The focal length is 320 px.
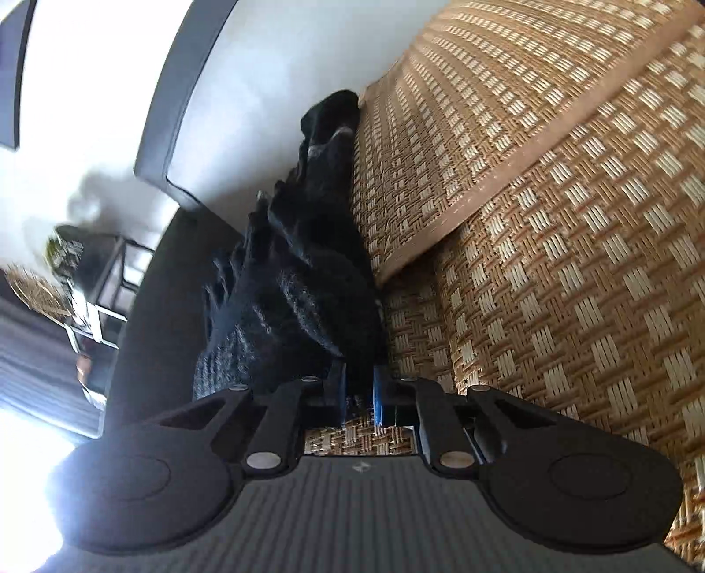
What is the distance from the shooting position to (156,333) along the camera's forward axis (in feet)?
2.04

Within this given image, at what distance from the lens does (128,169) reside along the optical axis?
2.494 feet

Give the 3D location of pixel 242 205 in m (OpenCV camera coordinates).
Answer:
(-0.277, -0.198, 0.749)

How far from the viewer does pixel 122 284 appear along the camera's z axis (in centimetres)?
113.9

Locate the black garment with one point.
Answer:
(304, 282)

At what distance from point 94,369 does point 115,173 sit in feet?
3.17

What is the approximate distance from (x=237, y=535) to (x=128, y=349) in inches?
28.27

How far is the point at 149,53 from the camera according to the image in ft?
1.63

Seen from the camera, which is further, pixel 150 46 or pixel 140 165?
pixel 140 165

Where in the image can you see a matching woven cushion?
(485, 110)

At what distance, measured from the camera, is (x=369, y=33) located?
0.44 meters

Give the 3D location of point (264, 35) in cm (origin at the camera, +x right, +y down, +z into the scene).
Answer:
(-17.0, -45.9, 45.6)

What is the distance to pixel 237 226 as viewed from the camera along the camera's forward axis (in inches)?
31.67

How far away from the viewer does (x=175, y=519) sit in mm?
37

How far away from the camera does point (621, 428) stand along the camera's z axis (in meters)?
0.07

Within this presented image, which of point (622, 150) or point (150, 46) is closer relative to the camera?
point (622, 150)

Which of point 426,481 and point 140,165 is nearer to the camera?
point 426,481

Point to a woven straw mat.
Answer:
(573, 287)

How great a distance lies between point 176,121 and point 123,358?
0.53m

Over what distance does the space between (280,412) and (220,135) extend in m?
0.71
